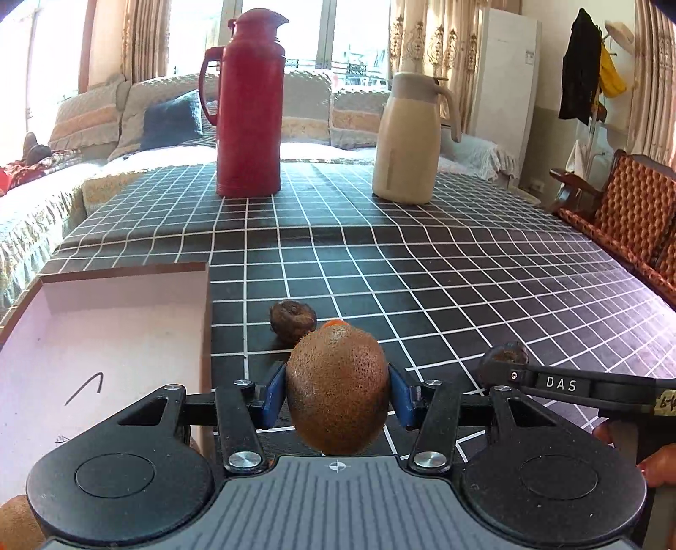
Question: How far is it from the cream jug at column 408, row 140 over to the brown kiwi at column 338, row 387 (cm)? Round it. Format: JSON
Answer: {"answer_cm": 55}

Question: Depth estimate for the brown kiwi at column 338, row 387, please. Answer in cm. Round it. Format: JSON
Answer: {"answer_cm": 11}

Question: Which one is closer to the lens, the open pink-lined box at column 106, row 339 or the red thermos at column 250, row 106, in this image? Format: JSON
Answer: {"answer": "open pink-lined box"}

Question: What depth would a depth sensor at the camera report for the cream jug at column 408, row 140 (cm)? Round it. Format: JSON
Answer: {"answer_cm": 54}

